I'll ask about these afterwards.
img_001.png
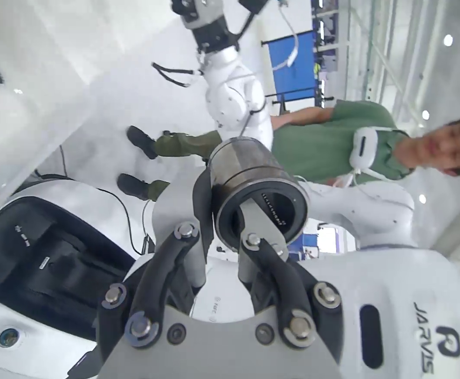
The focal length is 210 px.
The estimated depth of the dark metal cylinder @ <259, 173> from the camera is 4.6 inches.
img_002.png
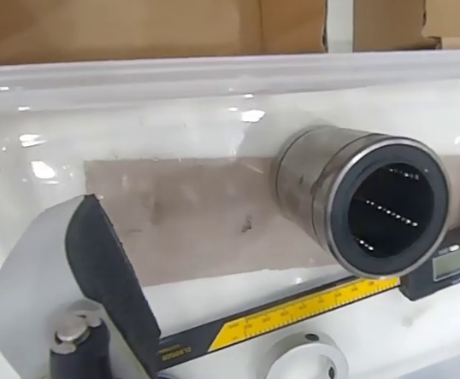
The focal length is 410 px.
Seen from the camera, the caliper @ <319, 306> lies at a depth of 8.3 inches.
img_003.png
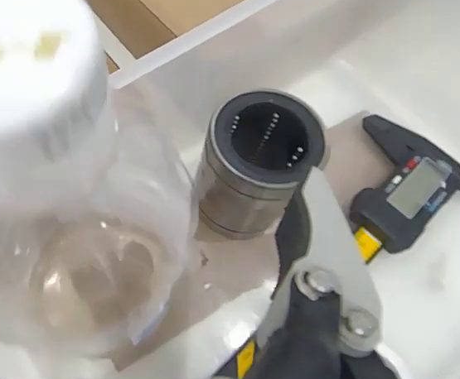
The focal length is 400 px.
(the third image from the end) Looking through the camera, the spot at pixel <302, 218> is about 5.0 inches away.
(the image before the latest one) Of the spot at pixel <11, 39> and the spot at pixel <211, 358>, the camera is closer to the spot at pixel <11, 39>.
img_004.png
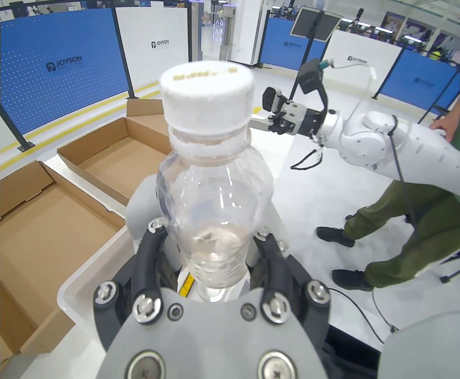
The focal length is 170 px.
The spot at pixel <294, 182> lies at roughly 64.0 inches from the camera.
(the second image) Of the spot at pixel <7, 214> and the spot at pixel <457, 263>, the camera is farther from the spot at pixel <457, 263>.
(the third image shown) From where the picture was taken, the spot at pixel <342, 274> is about 4.1 inches away.
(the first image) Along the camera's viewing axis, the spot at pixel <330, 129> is 35.6 inches out.
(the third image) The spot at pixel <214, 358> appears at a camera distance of 8.2 inches.
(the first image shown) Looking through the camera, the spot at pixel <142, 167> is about 54.6 inches away.
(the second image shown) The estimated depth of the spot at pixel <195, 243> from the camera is 7.8 inches.
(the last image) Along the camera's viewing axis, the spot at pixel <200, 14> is 119.1 inches out.
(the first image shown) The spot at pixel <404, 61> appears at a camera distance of 163.3 inches.
